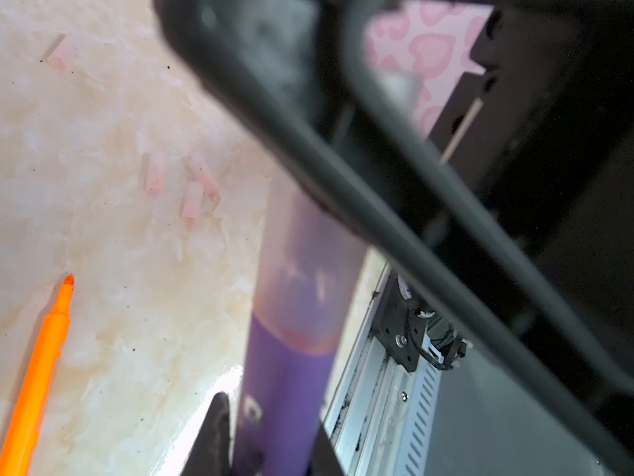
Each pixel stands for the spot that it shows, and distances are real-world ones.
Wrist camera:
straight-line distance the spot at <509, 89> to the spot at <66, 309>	0.248 m
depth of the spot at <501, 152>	0.069 m
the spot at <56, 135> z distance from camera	0.238 m
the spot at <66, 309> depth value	0.207 m
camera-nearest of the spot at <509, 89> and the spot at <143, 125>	the spot at <509, 89>
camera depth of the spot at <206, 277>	0.295 m
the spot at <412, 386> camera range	0.436 m
